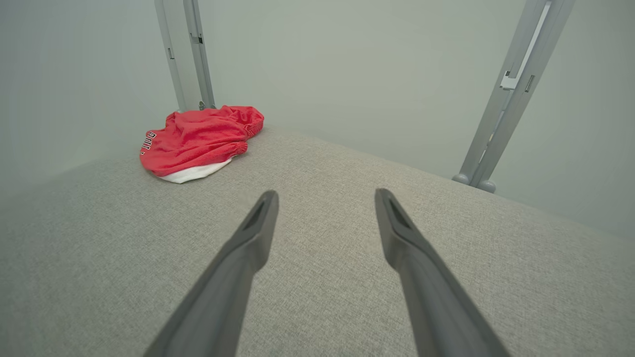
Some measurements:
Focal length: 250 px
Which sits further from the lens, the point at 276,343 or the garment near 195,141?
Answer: the garment near 195,141
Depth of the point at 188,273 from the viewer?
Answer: 22.2 cm
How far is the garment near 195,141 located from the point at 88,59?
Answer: 58.8 cm
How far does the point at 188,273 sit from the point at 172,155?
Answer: 20.8 cm
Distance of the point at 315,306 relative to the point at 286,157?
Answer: 25.2 cm
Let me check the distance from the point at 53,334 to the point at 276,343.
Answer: 18.3 cm
